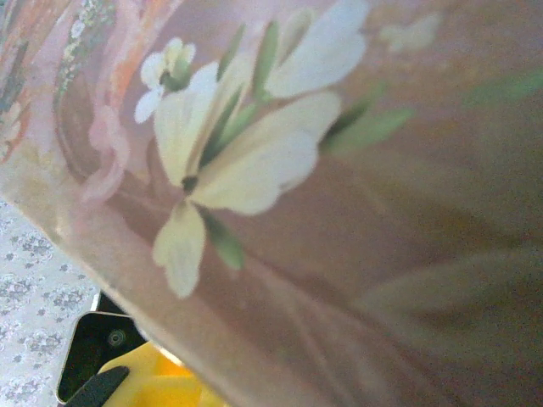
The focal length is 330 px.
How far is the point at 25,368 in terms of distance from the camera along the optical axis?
59.1 cm

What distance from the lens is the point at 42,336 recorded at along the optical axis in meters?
0.602

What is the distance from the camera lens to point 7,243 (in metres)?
0.579

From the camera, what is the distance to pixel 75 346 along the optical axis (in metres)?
0.165

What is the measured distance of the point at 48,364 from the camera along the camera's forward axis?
0.606 m

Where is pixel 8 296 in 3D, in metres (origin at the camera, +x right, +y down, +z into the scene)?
(-0.467, 0.163, 0.579)

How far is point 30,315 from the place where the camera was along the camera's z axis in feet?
1.948

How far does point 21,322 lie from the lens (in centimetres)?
58.8

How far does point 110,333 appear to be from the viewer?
6.86 inches

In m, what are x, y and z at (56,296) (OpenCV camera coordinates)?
(-0.403, 0.172, 0.611)

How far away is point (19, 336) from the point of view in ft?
1.926

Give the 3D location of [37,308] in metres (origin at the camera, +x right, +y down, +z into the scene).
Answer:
(-0.429, 0.191, 0.599)
